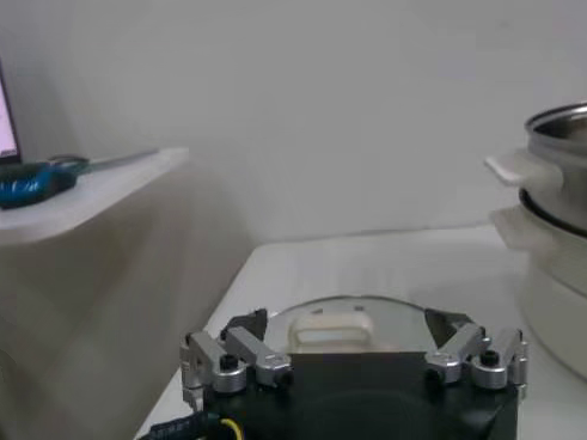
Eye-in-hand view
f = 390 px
Nearer to camera: the spot at pixel (585, 414), or the spot at pixel (69, 391)? Answer in a sentence.
Pretty sure it's the spot at pixel (585, 414).

So which is further, the spot at pixel (165, 283) or the spot at pixel (66, 183)? Answer in a sentence.
The spot at pixel (165, 283) is the more distant one.

How far away does the spot at pixel (71, 340) sit from the point where this was shot? Answer in a sentence.
The depth is 92.7 cm.

How far into the scene is the spot at pixel (478, 104), counting from the camera? Tell me briefly.
Depth: 60.8 cm.

How far is the spot at pixel (419, 148) from me, looking through this camera? Answer in a sentence.
It's roughly 65.0 cm from the lens.

